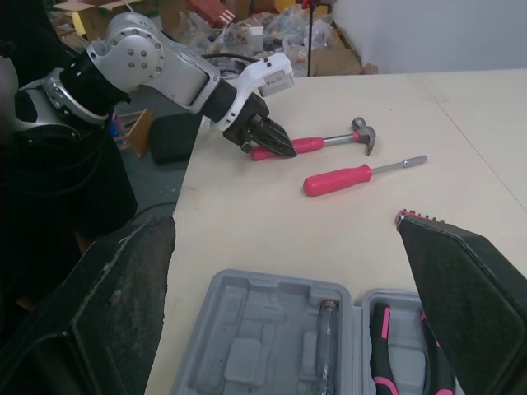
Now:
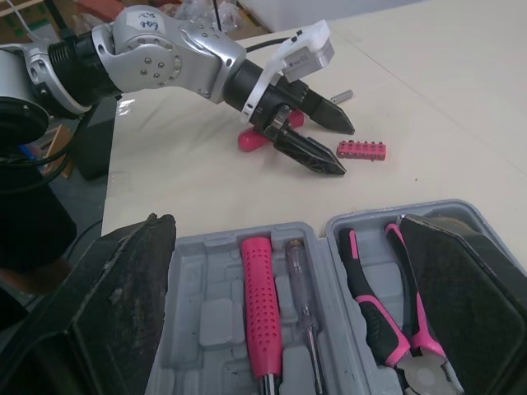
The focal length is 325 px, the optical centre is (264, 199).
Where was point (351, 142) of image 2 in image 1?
[411, 213]
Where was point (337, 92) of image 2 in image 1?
[411, 156]
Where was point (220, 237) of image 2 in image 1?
[264, 278]
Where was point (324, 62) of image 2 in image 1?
moved
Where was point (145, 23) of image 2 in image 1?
moved
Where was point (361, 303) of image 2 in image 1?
[377, 384]
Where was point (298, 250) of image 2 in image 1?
[331, 312]
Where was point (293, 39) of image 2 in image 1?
moved
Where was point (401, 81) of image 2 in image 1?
[478, 157]
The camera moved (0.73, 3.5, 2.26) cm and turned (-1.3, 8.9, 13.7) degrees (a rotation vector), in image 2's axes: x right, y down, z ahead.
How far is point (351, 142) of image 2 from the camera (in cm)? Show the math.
Same point in image 1: (411, 213)
Lens distortion: small
With the camera's turn undone = (411, 213) rotated by (1.3, -8.9, -13.7) degrees = (353, 178)
Disparity in y = 178 - 142 = 36 px
Pixels from centre = 178 - 199 = -21 px
Depth = (focal length × move down - pixels from centre × move ahead) / disparity = (325 × 3.5 - (-21) × 2.26) / 36 = (1137.5 - (-47.46)) / 36 = 1184.96 / 36 = 32.9 cm
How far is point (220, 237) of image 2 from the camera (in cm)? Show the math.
Same point in image 1: (264, 278)
Lens distortion: small
With the camera's turn undone = (264, 278) rotated by (1.3, -8.9, -13.7) degrees = (232, 275)
Disparity in y = 275 - 237 = 38 px
Pixels from centre = 275 - 199 = 76 px
Depth = (focal length × move down - pixels from centre × move ahead) / disparity = (325 × 3.5 - 76 × 2.26) / 38 = (1137.5 - 171.76) / 38 = 965.74 / 38 = 25.4 cm
